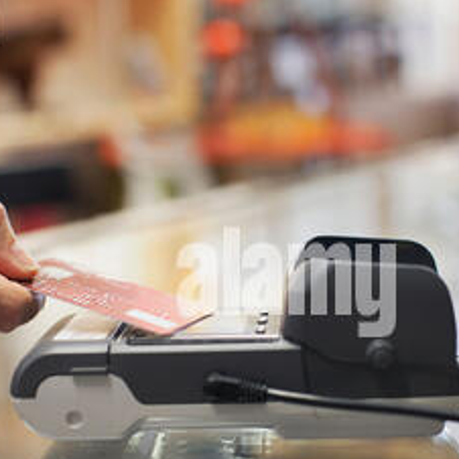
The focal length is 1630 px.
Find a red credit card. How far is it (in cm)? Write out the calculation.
Pixel: (116, 299)
Endpoints: (37, 275), (204, 317)
Size in the image = √((204 - 37)² + (317 - 275)²) = 172 px
Physical size ≈ 7.4 cm
Distance from the camera = focal length × physical size / size in the image = 1630 × 7.4 / 172 = 70.1 cm
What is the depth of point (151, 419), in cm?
66.7
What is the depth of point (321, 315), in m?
0.663
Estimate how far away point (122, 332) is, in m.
0.683
